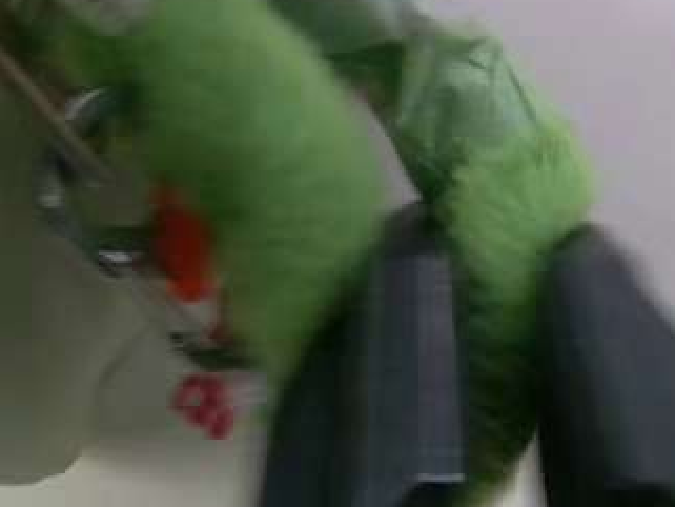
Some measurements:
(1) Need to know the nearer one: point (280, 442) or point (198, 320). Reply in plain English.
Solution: That would be point (280, 442).
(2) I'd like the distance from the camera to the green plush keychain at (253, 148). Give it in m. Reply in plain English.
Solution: Approximately 0.074 m.
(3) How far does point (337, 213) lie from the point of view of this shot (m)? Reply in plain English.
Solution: Close to 0.075 m.
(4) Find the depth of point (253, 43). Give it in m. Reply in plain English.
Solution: The camera is 0.074 m from point (253, 43).
